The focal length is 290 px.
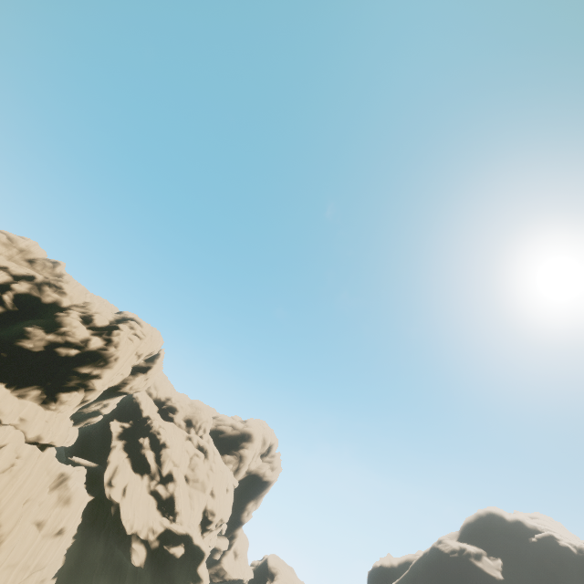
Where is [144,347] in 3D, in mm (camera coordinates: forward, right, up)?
(45719, -23074, -8644)

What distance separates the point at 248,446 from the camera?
7788 cm

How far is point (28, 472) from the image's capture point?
28703mm

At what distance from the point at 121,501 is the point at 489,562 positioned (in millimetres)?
70242

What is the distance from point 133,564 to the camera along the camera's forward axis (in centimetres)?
3662

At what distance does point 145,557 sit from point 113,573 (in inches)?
156

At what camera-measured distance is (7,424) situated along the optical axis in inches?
1196

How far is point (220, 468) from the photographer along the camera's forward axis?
57625mm

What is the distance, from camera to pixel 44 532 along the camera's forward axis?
31.6m

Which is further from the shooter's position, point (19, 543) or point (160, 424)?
point (160, 424)

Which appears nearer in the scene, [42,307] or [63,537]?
[63,537]

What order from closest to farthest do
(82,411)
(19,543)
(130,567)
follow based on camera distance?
(19,543), (130,567), (82,411)

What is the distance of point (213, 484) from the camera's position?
176 ft

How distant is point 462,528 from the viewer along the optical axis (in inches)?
2744

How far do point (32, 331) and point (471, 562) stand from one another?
86.3 m

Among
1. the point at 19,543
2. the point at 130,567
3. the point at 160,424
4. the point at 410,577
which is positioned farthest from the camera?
the point at 410,577

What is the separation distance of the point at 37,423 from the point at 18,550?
466 inches

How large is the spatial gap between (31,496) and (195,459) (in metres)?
29.5

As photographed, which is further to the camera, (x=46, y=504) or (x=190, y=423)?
(x=190, y=423)

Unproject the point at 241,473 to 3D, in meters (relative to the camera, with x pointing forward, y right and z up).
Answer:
(75.25, -13.05, -46.68)

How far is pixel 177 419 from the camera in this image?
2509 inches

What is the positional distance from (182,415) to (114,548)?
1086 inches

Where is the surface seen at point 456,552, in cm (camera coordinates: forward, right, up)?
(6100, 3441, -5442)
